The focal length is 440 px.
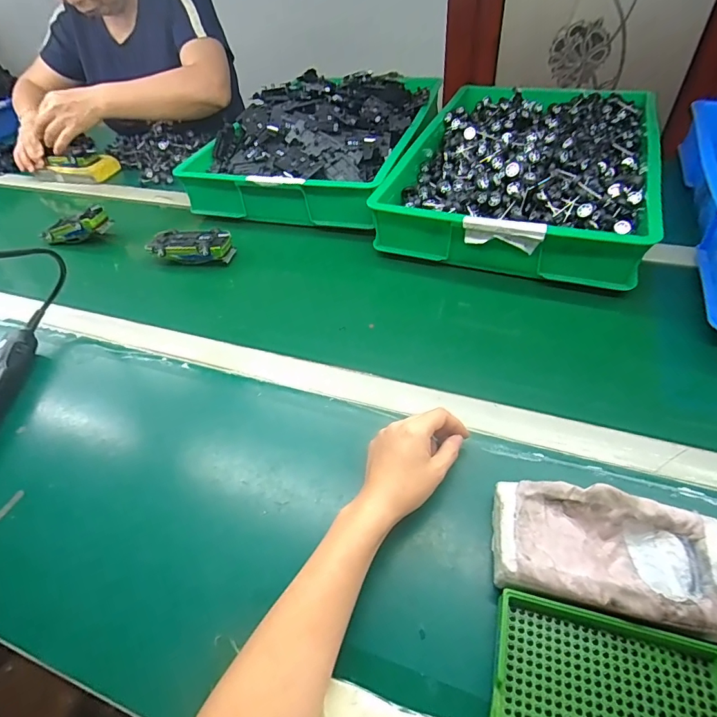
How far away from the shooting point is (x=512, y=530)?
0.337 m

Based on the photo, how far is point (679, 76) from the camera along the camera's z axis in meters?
1.456

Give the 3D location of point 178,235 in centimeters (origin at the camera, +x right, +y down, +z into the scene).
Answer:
(-28.6, -19.7, 69.8)

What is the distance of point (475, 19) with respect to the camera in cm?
135.7

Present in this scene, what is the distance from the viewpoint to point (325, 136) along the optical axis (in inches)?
28.29

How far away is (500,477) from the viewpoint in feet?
1.353

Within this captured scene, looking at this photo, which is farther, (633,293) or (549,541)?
(633,293)

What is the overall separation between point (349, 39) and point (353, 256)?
3.983 ft

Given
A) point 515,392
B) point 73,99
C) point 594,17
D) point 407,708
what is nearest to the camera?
point 407,708

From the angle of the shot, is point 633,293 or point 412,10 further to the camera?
point 412,10

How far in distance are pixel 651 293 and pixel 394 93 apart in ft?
2.215

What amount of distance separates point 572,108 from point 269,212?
0.631 meters

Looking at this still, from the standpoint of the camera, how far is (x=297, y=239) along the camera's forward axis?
750 millimetres

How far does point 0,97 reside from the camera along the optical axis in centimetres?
113.4

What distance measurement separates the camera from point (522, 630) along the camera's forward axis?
30.8cm

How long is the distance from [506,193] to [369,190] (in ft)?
0.638

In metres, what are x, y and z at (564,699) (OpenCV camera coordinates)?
(0.132, 0.219, 0.281)

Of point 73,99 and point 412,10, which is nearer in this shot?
point 73,99

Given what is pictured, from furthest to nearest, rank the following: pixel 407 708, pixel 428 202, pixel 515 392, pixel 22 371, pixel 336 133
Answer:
pixel 336 133
pixel 428 202
pixel 22 371
pixel 515 392
pixel 407 708

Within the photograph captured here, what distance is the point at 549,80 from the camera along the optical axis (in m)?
1.478

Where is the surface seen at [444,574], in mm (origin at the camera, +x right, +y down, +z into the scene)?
(69, 174, 354)

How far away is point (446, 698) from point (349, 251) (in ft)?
1.876

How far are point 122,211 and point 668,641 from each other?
1.140 m
